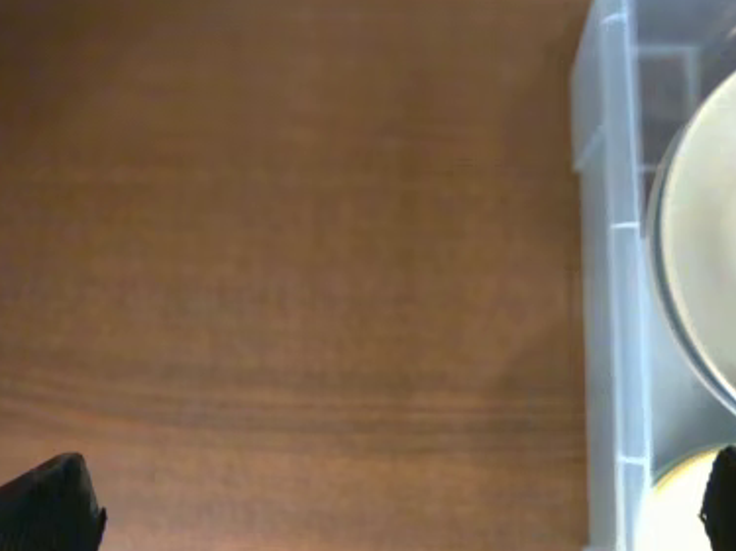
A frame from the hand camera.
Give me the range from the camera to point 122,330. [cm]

roughly 37 cm

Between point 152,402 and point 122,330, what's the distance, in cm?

roughly 5 cm

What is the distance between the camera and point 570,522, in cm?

roughly 34 cm

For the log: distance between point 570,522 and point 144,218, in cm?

roughly 29 cm

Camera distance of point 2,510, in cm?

roughly 8 cm

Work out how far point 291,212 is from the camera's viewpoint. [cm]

roughly 37 cm

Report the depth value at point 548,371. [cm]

roughly 35 cm

